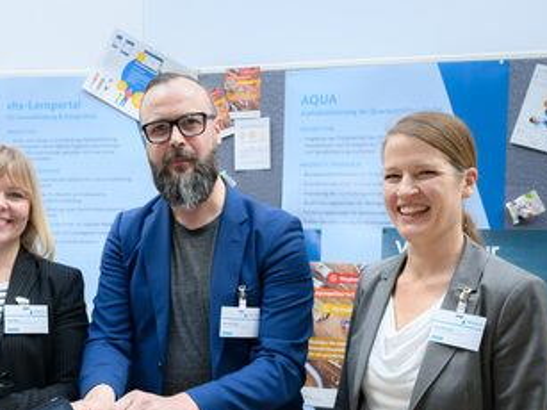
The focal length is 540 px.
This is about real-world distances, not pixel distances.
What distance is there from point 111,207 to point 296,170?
0.79m

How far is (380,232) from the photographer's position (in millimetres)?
2169

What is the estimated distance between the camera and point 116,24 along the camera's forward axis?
2.80 m

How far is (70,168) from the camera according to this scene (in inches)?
88.6

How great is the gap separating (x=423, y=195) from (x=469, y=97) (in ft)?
3.66

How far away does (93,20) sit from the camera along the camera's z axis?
2.81 meters

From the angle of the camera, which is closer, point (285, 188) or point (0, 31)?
point (285, 188)

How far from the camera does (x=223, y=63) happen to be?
2.73 m

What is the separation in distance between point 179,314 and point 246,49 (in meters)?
1.75

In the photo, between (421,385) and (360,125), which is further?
(360,125)

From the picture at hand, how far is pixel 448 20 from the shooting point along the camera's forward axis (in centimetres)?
258

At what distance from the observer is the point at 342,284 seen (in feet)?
7.14

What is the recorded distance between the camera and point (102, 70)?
2.19 meters

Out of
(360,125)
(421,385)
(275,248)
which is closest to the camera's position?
(421,385)

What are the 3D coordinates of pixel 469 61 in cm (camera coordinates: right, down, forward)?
(70, -52, 213)

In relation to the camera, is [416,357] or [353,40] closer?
[416,357]

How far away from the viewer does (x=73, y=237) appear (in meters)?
2.26

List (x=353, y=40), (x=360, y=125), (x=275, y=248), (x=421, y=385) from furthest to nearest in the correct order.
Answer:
(x=353, y=40)
(x=360, y=125)
(x=275, y=248)
(x=421, y=385)

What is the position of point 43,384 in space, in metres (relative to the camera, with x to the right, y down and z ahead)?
(-0.61, 0.48, 1.37)

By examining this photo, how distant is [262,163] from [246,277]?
964 mm

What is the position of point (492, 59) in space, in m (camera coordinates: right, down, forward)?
(0.78, -0.53, 2.13)

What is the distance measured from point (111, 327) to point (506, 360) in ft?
2.84

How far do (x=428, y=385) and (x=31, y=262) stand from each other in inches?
40.7
